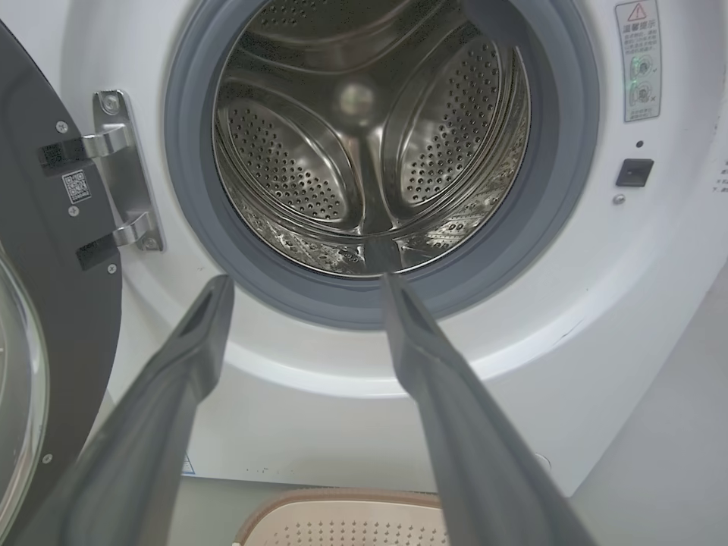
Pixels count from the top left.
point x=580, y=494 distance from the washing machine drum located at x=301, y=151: 686 mm.
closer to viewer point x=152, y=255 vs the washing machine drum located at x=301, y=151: Point x=152, y=255.
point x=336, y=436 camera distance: 464 mm.
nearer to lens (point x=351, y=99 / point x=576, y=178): Point x=576, y=178.
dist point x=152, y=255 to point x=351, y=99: 425 mm.
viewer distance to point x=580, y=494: 577 mm.
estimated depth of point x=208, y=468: 509 mm.
